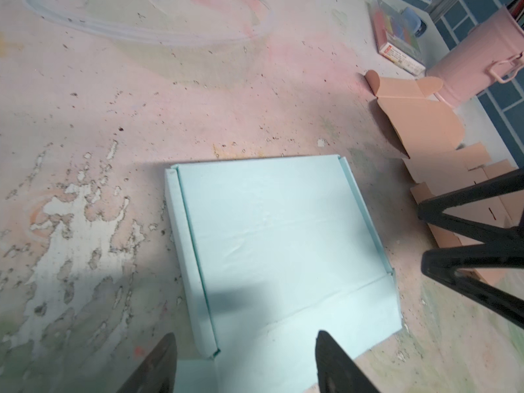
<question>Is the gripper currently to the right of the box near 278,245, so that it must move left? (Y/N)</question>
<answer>N</answer>
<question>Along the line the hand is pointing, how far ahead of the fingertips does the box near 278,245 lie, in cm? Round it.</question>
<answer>To be level with the box near 278,245, the gripper must still advance 6 cm.</answer>
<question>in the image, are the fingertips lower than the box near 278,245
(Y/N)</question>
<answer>Y.</answer>
